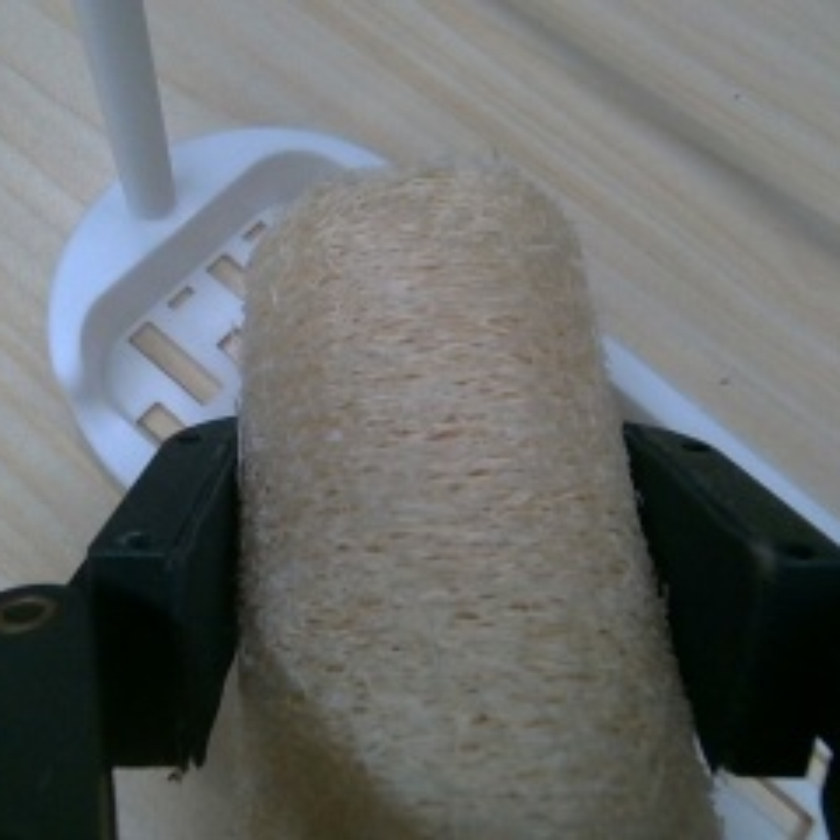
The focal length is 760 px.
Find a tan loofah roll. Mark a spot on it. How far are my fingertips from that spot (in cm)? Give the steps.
Where the fingertips would meet: at (416, 464), depth ≈ 11.2 cm
Tan loofah roll: at (467, 708), depth ≈ 5.8 cm
Forward = object depth - fingertip depth = 5.8 - 11.2 = -5.4 cm
Right of the fingertips ≈ 0.0 cm
Down from the fingertips ≈ 1.5 cm
Straight-line distance = sqrt(forward^2 + right^2 + down^2) = sqrt((-5.4)^2 + 0.0^2 + 1.5^2) = 5.6 cm
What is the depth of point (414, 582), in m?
0.061
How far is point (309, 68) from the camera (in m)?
0.151
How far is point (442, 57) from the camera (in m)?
0.156
